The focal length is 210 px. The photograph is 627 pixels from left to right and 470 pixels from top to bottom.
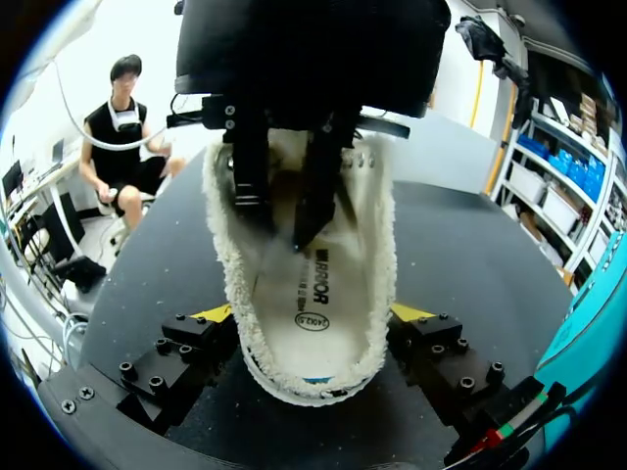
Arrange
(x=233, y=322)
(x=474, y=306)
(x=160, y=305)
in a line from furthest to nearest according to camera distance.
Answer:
(x=474, y=306)
(x=160, y=305)
(x=233, y=322)

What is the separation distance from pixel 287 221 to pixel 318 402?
126 millimetres

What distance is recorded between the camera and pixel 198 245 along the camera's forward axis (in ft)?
0.55

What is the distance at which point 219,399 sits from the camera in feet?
0.25

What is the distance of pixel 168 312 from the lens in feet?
0.36

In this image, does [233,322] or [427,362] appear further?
[233,322]

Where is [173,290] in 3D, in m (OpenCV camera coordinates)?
(-0.105, 0.044, 0.126)

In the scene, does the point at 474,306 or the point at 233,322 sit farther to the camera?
the point at 474,306

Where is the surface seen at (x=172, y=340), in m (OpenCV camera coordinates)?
(-0.058, 0.044, 0.062)

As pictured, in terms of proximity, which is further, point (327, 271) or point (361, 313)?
point (327, 271)

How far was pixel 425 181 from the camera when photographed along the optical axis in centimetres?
34.5

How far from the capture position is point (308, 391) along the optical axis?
0.218 ft

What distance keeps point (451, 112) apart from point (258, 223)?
1.69m

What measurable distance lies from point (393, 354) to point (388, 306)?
0.03 metres

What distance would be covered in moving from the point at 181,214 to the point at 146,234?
49 millimetres

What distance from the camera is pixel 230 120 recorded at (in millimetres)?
83

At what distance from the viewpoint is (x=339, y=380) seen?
0.07 m

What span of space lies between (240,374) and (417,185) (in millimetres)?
373

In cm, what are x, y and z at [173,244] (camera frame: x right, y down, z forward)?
(-13.1, 1.2, 16.4)

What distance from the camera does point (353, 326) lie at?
99mm

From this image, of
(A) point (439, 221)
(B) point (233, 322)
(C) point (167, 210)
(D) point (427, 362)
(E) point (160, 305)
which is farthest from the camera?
(A) point (439, 221)

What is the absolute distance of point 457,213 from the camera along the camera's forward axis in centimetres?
27.2

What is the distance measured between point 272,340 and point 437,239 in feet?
0.68
